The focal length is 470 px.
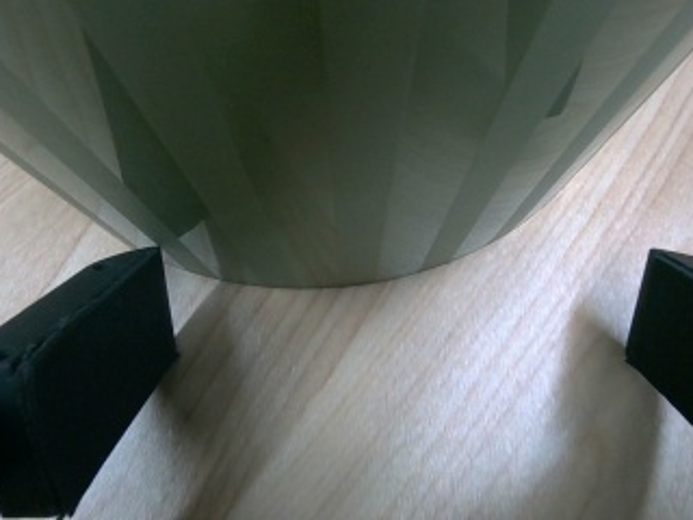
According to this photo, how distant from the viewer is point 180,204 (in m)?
0.070

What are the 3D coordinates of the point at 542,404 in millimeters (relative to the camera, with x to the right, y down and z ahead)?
(38, 28, 90)

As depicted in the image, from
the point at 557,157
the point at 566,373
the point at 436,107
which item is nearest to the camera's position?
the point at 436,107

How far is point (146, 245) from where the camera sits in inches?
3.37

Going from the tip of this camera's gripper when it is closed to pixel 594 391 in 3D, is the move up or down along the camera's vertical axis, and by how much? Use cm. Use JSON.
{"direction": "down", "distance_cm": 1.8}

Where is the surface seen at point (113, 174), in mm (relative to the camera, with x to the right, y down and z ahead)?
(-32, -12, 65)

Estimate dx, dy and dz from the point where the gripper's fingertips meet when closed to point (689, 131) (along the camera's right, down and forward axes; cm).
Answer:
(7.4, -4.0, 0.2)

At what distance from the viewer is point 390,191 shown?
0.060m

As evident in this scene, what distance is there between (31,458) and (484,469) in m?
0.071

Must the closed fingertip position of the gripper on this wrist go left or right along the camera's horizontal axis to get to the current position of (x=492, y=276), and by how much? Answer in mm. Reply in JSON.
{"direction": "right", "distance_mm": 18}

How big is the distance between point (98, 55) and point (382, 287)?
0.230 ft

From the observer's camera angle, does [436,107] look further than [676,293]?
No

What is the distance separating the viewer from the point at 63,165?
0.066 meters

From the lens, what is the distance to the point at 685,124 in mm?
116

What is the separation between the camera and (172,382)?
9.4 cm

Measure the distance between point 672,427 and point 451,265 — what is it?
5.2cm

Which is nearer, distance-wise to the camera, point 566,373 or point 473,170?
point 473,170

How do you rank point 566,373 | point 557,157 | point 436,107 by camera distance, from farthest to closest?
point 566,373 > point 557,157 > point 436,107

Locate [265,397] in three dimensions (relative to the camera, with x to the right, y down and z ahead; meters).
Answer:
(-0.016, 0.027, 0.092)

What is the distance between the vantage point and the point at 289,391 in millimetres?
93

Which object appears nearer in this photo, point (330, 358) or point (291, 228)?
point (291, 228)

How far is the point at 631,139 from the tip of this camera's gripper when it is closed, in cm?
6.9

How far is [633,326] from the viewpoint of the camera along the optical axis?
87mm

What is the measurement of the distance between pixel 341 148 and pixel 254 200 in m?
0.017

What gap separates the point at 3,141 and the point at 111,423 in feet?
0.137

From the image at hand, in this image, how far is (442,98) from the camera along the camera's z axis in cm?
4.7
